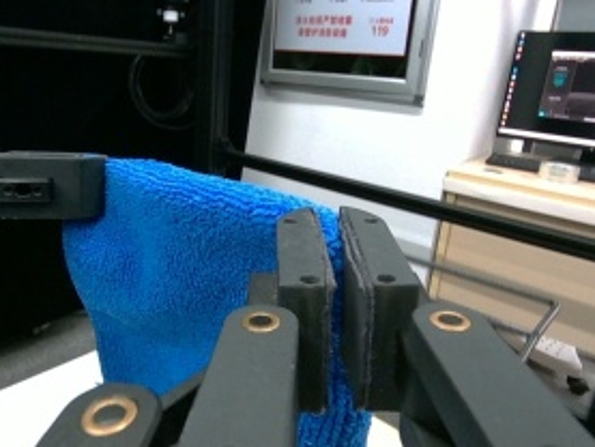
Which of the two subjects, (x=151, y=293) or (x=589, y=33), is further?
(x=589, y=33)

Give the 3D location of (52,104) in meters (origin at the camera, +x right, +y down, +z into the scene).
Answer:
(-0.681, -0.332, 1.268)

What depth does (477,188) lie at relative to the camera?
1320 millimetres

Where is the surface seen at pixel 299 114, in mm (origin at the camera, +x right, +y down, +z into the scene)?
(6, -382, 1640)

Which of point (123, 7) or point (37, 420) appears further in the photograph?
point (123, 7)

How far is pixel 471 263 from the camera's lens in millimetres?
1436

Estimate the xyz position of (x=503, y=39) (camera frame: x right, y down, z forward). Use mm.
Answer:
(680, -608, 1546)

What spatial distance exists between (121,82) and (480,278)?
1.240 metres

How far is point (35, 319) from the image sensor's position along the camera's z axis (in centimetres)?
157.9

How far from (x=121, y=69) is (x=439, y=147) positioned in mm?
976

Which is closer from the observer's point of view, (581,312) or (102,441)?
(102,441)

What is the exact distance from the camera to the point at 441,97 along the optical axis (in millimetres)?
1341

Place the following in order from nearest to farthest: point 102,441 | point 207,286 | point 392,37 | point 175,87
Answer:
point 102,441 < point 207,286 < point 392,37 < point 175,87

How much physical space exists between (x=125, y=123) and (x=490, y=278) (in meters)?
1.216

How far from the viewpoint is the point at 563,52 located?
149.6 centimetres

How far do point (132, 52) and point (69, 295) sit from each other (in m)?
0.896

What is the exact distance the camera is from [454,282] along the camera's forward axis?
4.867 feet

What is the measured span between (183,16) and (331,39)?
0.473 meters

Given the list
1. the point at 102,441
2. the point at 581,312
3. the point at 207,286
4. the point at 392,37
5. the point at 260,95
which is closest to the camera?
the point at 102,441

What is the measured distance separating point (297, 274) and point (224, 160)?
4.904ft

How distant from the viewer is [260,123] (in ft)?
5.784

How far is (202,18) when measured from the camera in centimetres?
142.4

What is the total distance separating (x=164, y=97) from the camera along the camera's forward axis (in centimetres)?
152.3
